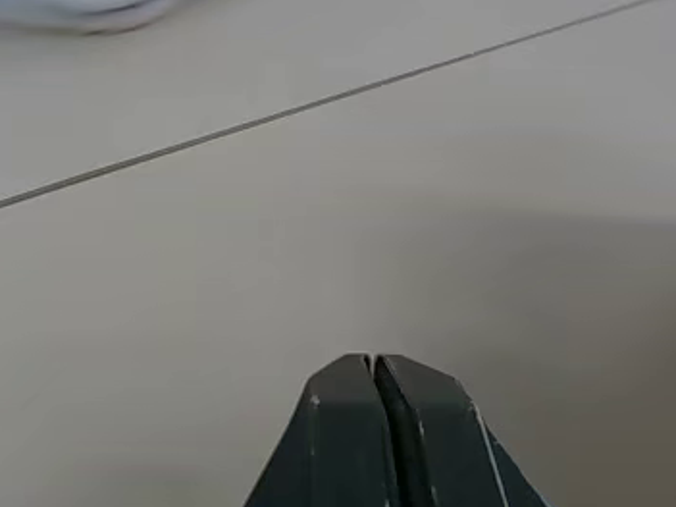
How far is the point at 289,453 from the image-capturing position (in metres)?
0.07

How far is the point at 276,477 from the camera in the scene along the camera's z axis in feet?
0.22

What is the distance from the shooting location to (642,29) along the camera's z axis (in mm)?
277

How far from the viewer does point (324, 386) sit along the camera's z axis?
0.08m

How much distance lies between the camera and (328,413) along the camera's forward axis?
0.236ft

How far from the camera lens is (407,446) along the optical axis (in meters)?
0.07

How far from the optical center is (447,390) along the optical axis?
0.253 feet

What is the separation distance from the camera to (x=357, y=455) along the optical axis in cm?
6.7
